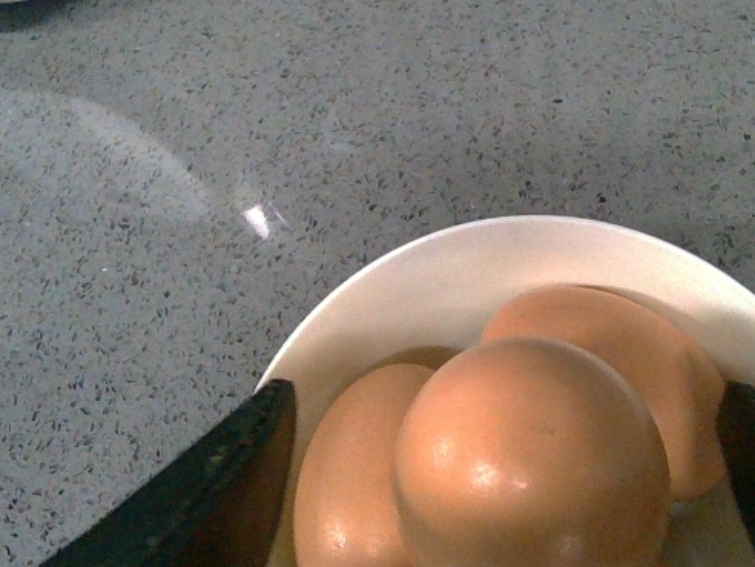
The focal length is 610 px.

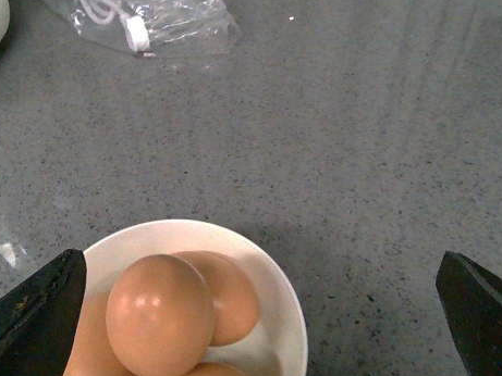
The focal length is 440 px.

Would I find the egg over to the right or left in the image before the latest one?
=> Right.
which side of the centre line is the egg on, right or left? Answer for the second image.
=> Left.
